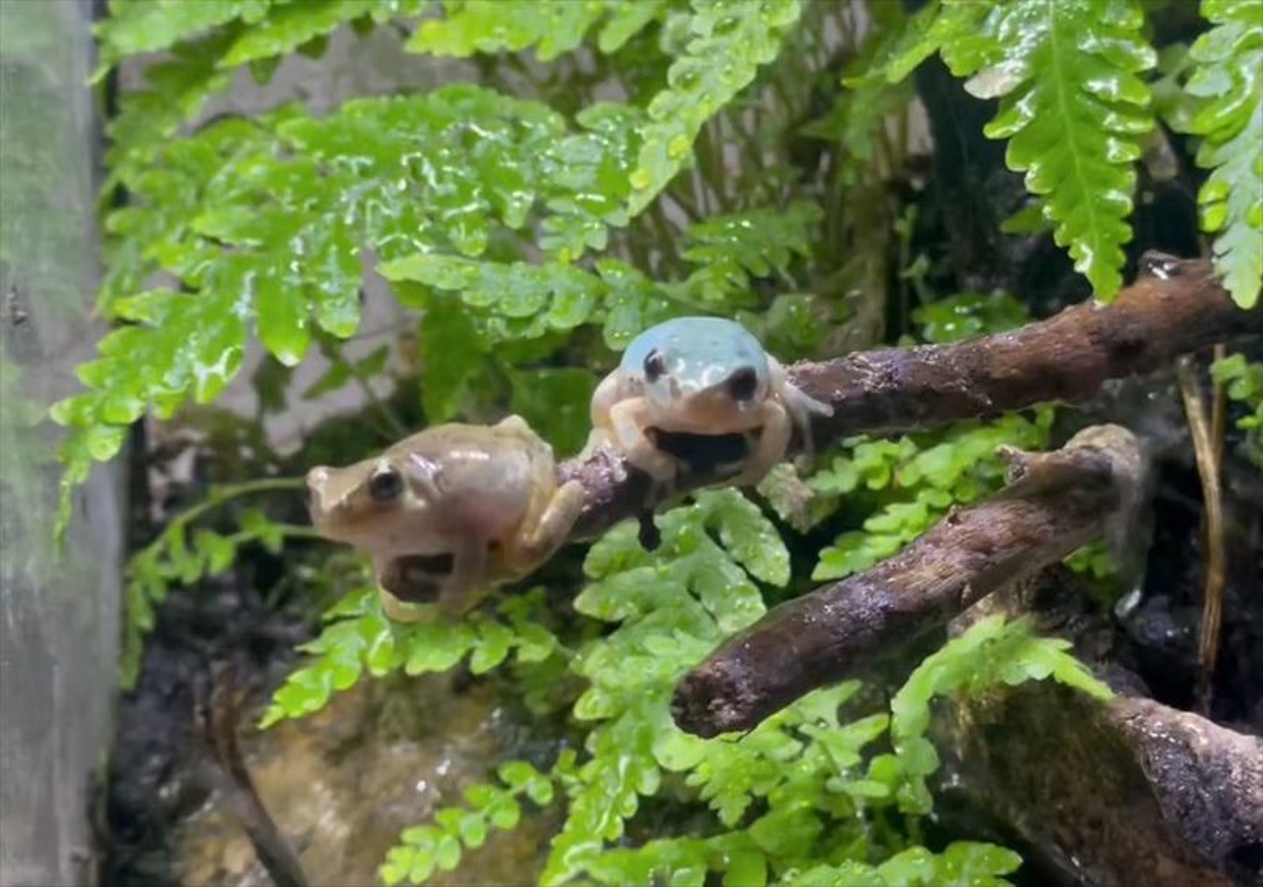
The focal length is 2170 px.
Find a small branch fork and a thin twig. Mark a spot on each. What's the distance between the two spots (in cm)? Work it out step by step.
Small branch fork: pixel (915, 583), depth ≈ 32.0 cm
Thin twig: pixel (1209, 513), depth ≈ 40.4 cm
Difference across the image ≈ 6.6 cm
Depth difference = 40.4 - 32.0 = 8.4 cm
Distance = √(difference across the image² + depth difference²) = √(6.6² + 8.4²) = 10.7 cm
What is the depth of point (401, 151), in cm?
45.1
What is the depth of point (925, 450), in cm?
41.1
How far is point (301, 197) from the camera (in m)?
0.445
